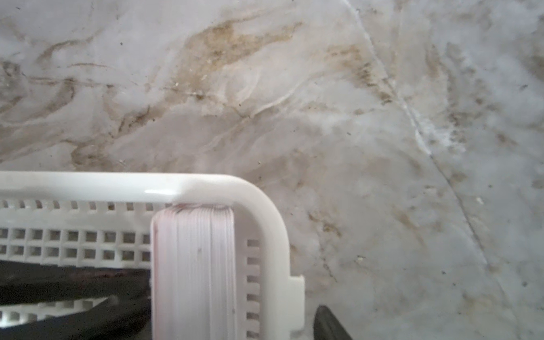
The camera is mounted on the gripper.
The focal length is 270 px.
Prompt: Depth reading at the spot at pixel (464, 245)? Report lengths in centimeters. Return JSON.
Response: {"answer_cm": 12.2}

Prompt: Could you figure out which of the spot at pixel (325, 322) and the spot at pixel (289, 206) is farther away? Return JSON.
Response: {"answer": "spot at pixel (289, 206)"}

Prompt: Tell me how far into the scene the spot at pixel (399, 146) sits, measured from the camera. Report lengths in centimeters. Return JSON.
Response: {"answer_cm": 12.4}

